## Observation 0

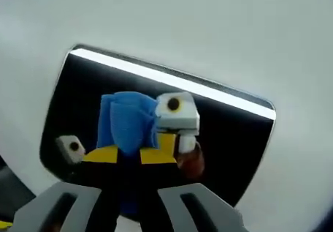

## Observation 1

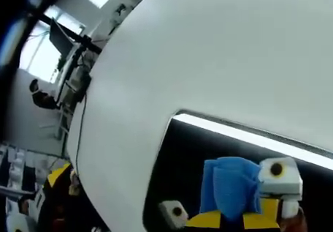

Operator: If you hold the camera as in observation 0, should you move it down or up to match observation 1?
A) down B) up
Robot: B)
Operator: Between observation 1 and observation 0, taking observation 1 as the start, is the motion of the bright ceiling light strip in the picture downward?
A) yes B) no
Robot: B)
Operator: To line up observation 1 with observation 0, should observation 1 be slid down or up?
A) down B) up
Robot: B)
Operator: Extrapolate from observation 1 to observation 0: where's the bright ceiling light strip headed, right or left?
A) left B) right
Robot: A)
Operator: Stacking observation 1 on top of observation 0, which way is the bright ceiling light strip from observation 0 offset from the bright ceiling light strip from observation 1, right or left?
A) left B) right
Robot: A)
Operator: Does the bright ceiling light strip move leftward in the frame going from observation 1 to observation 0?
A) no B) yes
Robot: B)
